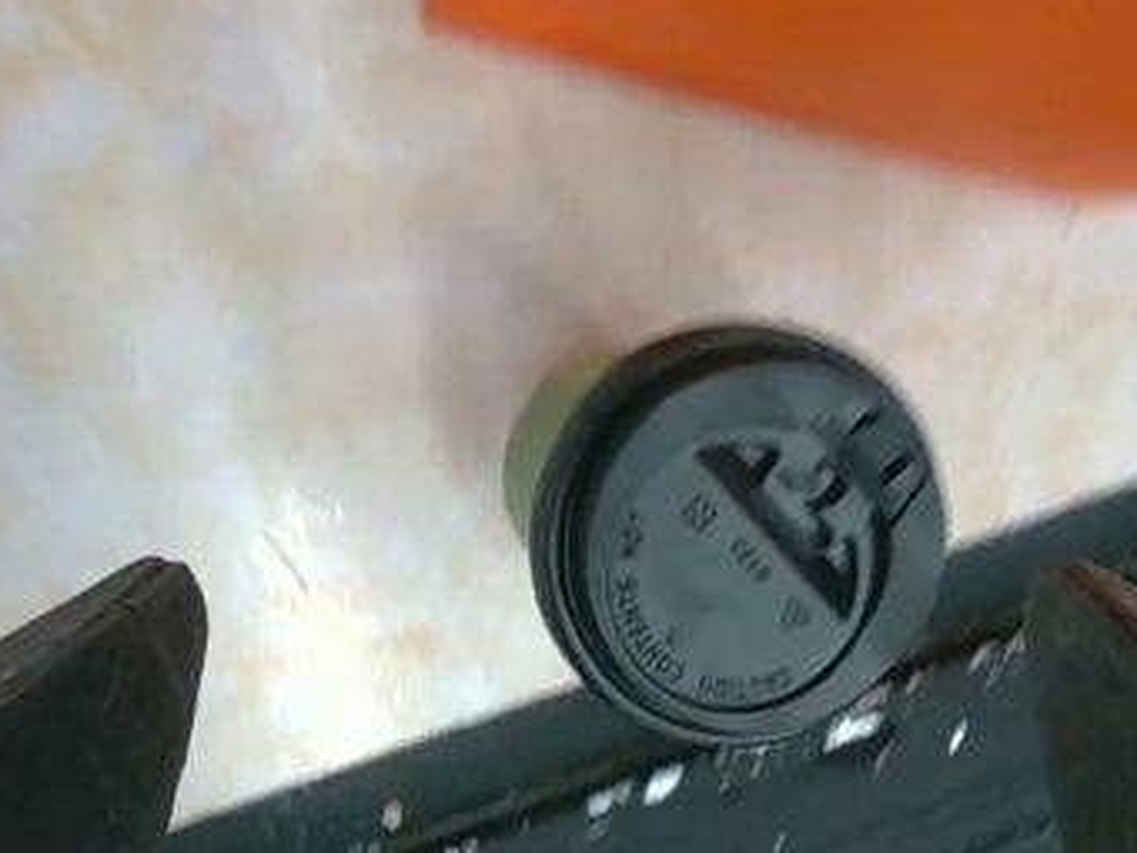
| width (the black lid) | 8.5 centimetres |
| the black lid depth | 29.3 centimetres |
